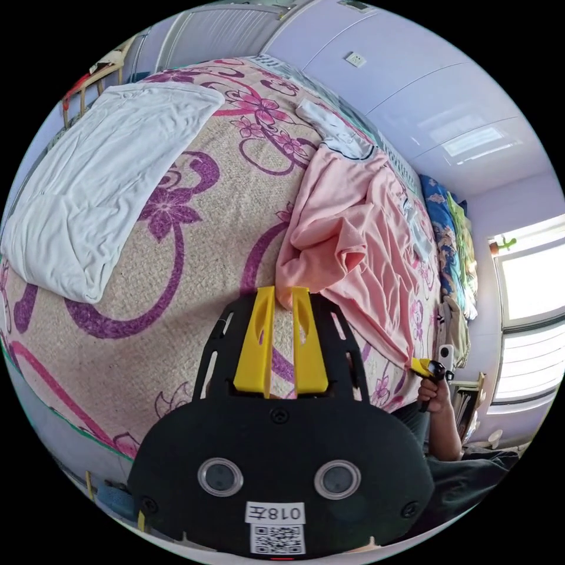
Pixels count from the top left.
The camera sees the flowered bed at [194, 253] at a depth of 142 millimetres.
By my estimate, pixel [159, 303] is 118 millimetres from the camera.
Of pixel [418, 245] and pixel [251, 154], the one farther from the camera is pixel [418, 245].
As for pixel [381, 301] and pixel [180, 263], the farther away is pixel [381, 301].
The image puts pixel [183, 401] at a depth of 115 millimetres.
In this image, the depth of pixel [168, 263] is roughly 128 millimetres.
